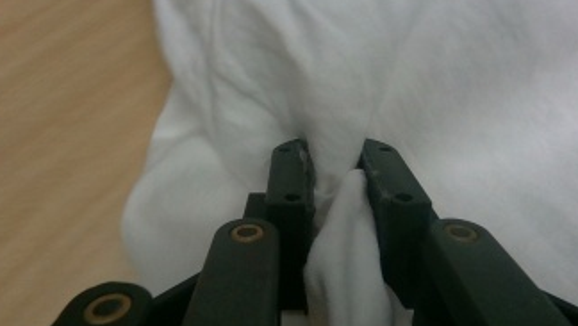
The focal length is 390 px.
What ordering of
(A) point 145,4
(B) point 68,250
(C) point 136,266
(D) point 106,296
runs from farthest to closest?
(A) point 145,4
(B) point 68,250
(C) point 136,266
(D) point 106,296

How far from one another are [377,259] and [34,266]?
0.372 ft

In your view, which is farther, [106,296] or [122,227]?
[122,227]

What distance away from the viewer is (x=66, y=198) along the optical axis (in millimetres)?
135

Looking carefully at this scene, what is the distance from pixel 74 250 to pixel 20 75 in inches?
3.30

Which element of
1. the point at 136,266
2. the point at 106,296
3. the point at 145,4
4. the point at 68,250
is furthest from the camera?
the point at 145,4

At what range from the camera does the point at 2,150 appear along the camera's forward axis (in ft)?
0.49

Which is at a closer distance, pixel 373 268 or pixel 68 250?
pixel 373 268

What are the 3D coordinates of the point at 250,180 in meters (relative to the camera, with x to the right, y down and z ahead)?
(-0.011, 0.005, 0.111)

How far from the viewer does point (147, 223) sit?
0.11 meters

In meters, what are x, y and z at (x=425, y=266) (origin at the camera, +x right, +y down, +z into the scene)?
(0.026, 0.019, 0.072)

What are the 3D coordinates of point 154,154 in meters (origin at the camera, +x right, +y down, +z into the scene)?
(-0.043, -0.003, 0.124)

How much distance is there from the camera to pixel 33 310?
0.12 meters

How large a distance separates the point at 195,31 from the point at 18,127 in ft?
0.26

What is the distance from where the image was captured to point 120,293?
0.06 m

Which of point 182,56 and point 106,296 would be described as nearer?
point 106,296

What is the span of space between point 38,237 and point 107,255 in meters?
0.03

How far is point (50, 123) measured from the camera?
14.9cm

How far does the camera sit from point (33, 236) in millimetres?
132

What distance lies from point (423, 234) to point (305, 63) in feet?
0.22

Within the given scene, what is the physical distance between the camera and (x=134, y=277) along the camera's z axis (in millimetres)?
101

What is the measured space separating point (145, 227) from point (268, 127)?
45 mm

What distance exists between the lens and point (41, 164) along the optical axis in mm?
143
